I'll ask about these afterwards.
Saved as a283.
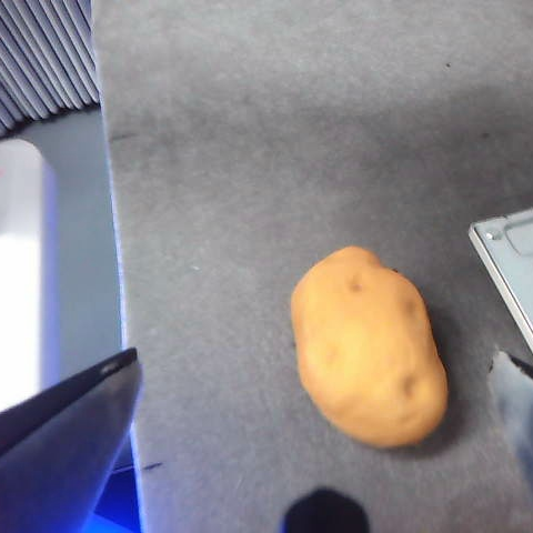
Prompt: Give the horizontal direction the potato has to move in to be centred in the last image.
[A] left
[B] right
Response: [A]

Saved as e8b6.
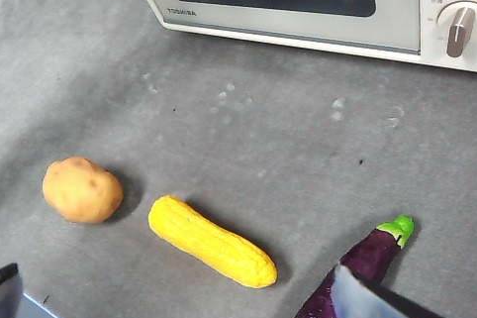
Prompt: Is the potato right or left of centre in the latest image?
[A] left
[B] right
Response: [A]

